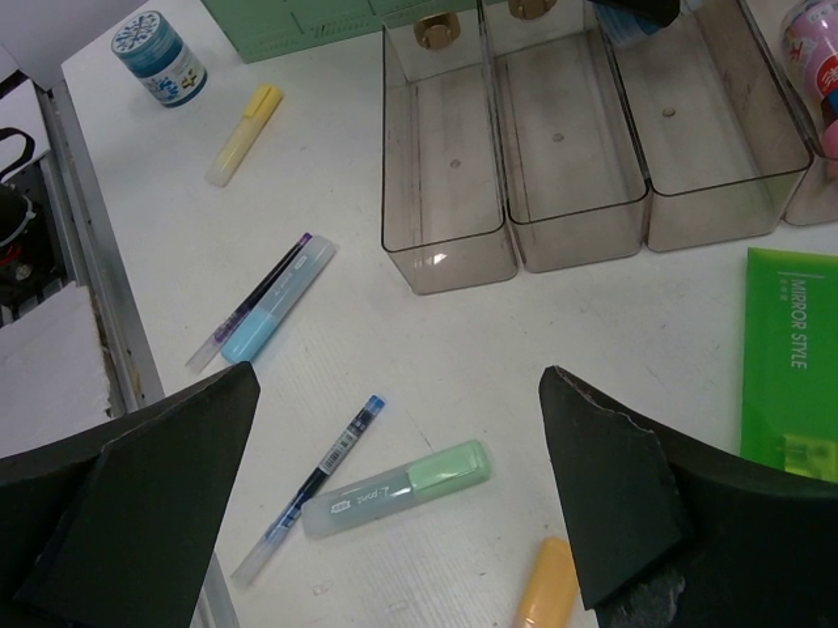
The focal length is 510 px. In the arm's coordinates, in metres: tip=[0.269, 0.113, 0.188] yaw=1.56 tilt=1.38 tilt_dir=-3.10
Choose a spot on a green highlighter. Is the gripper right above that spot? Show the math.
Green highlighter: pixel (440, 474)
Spot straight below the gripper: (492, 485)
Gap right in the image ≈ -0.027 m
Gap up in the image ≈ 0.006 m
Image right, in the arm's axes = (cos(yaw), sin(yaw)) = (cos(1.56), sin(1.56)) = (0.011, 1.000)
Image up, in the arm's axes = (-sin(yaw), cos(yaw)) = (-1.000, 0.011)
Move = gap right · image right + gap up · image up = -0.027 · (0.011, 1.000) + 0.006 · (-1.000, 0.011) = (-0.006, -0.027) m
New position = tip + move = (0.269, 0.113) + (-0.006, -0.027) = (0.263, 0.086) m
Distance to move = √((-0.006)² + (-0.027)²) = 0.028 m
Lined up (within 0.02 m)? 0.028 ≥ 0.02, so no
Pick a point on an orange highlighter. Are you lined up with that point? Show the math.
Orange highlighter: pixel (545, 607)
Spot straight below the gripper: (492, 485)
Gap right in the image ≈ 0.025 m
Gap up in the image ≈ -0.063 m
Image right, in the arm's axes = (cos(yaw), sin(yaw)) = (cos(1.56), sin(1.56)) = (0.011, 1.000)
Image up, in the arm's axes = (-sin(yaw), cos(yaw)) = (-1.000, 0.011)
Move = gap right · image right + gap up · image up = 0.025 · (0.011, 1.000) + (-0.063) · (-1.000, 0.011) = (0.063, 0.024) m
New position = tip + move = (0.269, 0.113) + (0.063, 0.024) = (0.332, 0.137) m
Distance to move = √(0.063² + 0.024²) = 0.067 m
Lined up (within 0.02 m)? 0.067 ≥ 0.02, so no
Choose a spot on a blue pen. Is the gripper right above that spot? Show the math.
Blue pen: pixel (252, 565)
Spot straight below the gripper: (492, 485)
Gap right in the image ≈ -0.154 m
Gap up in the image ≈ -0.042 m
Image right, in the arm's axes = (cos(yaw), sin(yaw)) = (cos(1.56), sin(1.56)) = (0.011, 1.000)
Image up, in the arm's axes = (-sin(yaw), cos(yaw)) = (-1.000, 0.011)
Move = gap right · image right + gap up · image up = -0.154 · (0.011, 1.000) + (-0.042) · (-1.000, 0.011) = (0.040, -0.154) m
New position = tip + move = (0.269, 0.113) + (0.040, -0.154) = (0.309, -0.041) m
Distance to move = √(0.040² + (-0.154)²) = 0.159 m
Lined up (within 0.02 m)? 0.159 ≥ 0.02, so no
